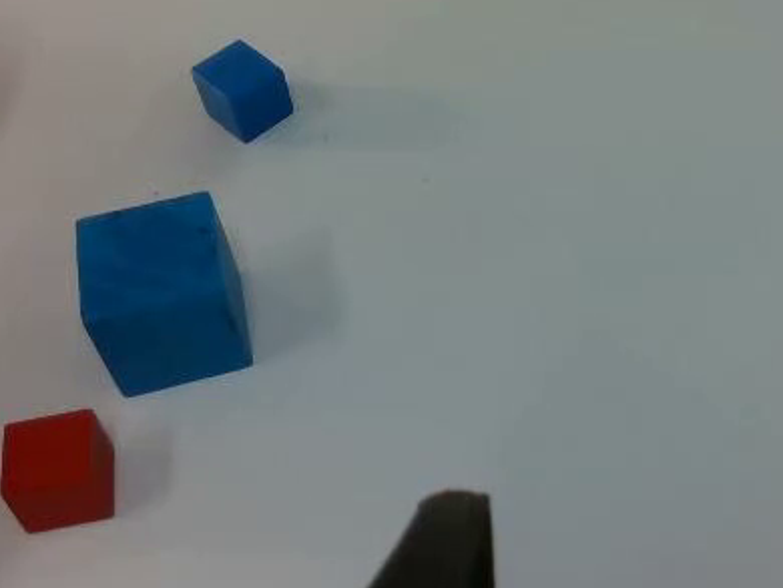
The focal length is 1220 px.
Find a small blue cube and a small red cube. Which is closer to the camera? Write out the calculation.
Small blue cube: pixel (241, 89), depth ≈ 52.8 cm
Small red cube: pixel (59, 468), depth ≈ 40.9 cm
Depths: 40.9 < 52.8
Closer: small red cube
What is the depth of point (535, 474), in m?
0.435
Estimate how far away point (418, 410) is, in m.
0.454
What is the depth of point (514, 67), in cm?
57.6
